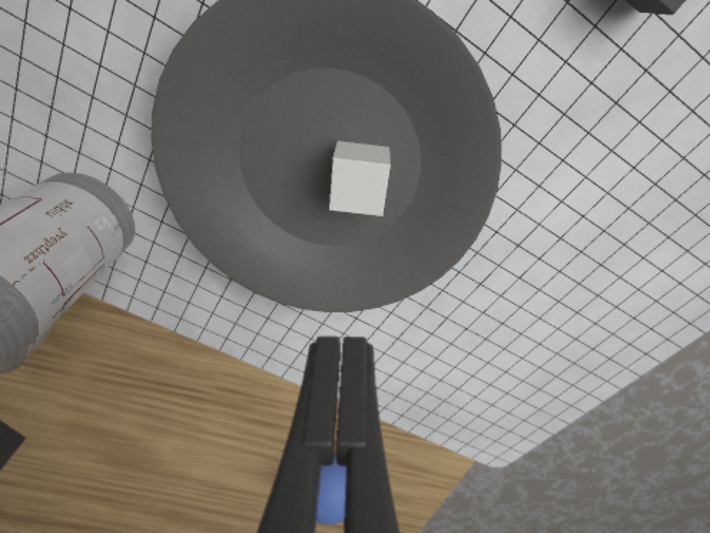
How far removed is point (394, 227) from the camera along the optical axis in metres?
0.25

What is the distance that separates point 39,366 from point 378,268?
0.30 m

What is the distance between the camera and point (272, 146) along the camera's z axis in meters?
0.23

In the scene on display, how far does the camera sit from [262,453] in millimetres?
402

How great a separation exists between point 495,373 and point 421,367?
0.06 meters

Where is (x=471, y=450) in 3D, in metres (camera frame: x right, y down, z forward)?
(0.108, 0.170, 0.382)

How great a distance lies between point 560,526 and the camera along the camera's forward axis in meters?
1.72

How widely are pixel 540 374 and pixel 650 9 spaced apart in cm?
24.5

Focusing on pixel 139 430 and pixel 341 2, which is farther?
pixel 139 430

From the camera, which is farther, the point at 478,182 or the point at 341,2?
the point at 478,182

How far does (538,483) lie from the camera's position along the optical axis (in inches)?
61.16

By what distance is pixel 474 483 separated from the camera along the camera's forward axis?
157.4 cm

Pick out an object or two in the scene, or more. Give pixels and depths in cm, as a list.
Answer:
- plate [284,125]: 22.2 cm
- block [360,178]: 20.7 cm
- bottle [6,281]: 18.0 cm

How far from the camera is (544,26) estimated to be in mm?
194

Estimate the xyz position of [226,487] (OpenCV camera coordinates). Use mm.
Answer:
(-134, 233, 440)

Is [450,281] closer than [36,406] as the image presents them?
Yes

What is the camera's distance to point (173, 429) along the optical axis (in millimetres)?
387

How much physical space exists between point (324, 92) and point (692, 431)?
5.637 feet
